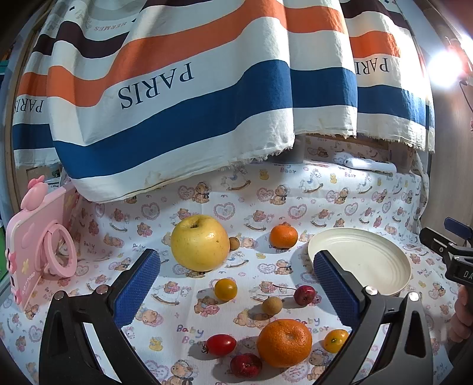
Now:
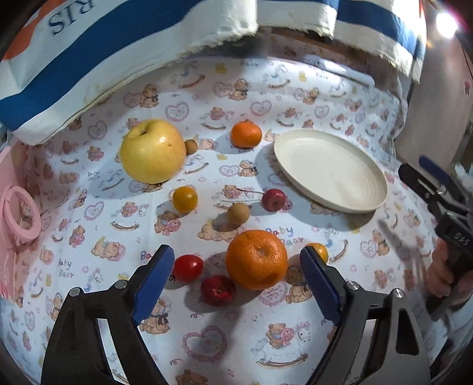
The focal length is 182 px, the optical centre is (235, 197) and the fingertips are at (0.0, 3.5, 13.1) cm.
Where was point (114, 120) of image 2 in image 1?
[167, 206]
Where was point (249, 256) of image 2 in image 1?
[279, 339]
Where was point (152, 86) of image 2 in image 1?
[205, 184]
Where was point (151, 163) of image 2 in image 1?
[199, 254]
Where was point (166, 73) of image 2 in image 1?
[218, 175]
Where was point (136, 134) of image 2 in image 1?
[187, 225]
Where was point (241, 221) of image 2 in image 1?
[274, 312]
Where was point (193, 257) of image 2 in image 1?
[227, 336]
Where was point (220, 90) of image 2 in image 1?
[263, 195]
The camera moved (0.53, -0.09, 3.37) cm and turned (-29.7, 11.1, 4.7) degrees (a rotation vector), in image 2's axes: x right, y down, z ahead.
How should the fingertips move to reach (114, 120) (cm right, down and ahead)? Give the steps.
Match in image 1: (167, 206)
Lens distortion: too large to triangulate
Depth ≈ 20.6 cm
Right of the camera ≈ -17.9 cm
Down from the camera ≈ -11.4 cm
From the fingertips = (right, down, depth) - fingertips = (-17.9, -11.4, 20.6) - (0.0, 3.5, 13.1) = (-17.9, -14.9, 7.5) cm
Is that point where the fingertips would close? no
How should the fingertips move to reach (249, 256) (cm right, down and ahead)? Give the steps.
Match in image 1: (279, 339)
Lens distortion: too large to triangulate
Depth ≈ 12.4 cm
Right of the camera ≈ 1.0 cm
Down from the camera ≈ 4.2 cm
From the fingertips = (right, down, depth) - fingertips = (1.0, 4.2, 12.4) - (0.0, 3.5, 13.1) = (1.0, 0.7, -0.7) cm
Is that point where the fingertips would close? yes
